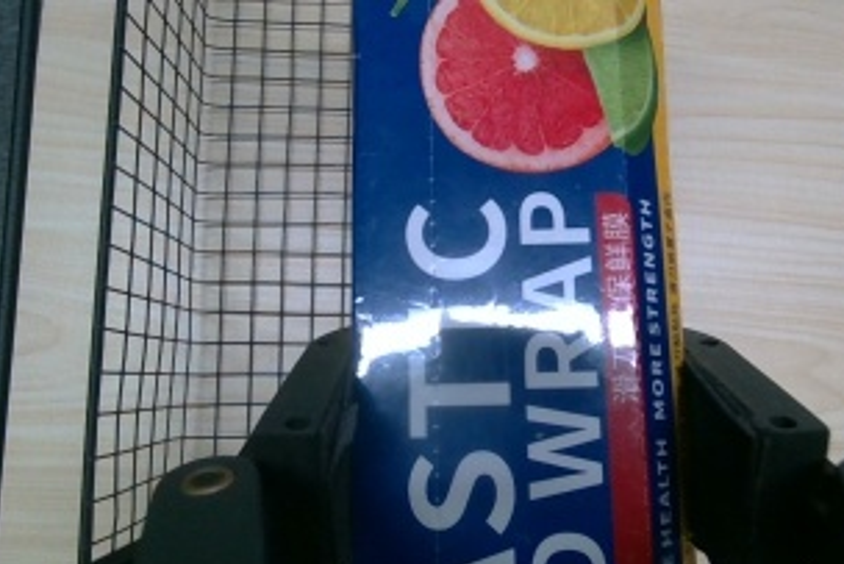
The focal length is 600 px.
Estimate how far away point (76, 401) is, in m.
0.251
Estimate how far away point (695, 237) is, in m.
0.275
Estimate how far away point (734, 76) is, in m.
0.282
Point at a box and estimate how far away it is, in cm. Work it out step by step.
Location: (523, 557)
Endpoints: (359, 333), (678, 333)
Size in pixels = 678 − 359 = 319 px
Actual size ≈ 4.2 cm
Distance = focal length × actual size ÷ size in pixels = 600 × 4.2 ÷ 319 = 7.9 cm
